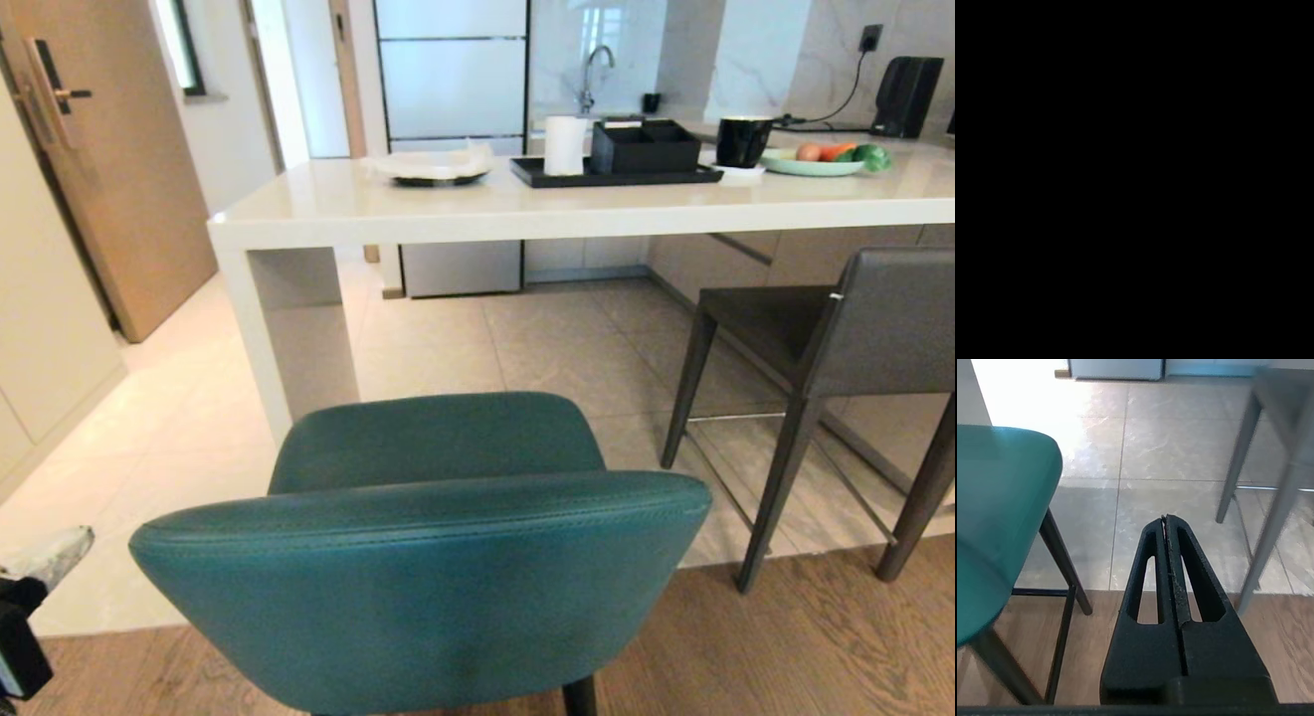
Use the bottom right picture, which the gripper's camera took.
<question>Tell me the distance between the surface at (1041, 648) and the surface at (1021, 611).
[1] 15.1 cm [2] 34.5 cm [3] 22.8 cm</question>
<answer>1</answer>
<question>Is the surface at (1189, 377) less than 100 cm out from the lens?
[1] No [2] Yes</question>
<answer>1</answer>
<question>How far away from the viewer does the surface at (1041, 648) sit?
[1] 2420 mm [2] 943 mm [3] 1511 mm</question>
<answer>2</answer>
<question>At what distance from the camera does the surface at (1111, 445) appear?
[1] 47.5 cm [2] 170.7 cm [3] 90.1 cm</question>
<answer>2</answer>
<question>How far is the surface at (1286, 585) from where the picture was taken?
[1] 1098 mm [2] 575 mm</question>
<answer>1</answer>
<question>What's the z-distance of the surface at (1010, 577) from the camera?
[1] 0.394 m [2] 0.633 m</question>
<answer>1</answer>
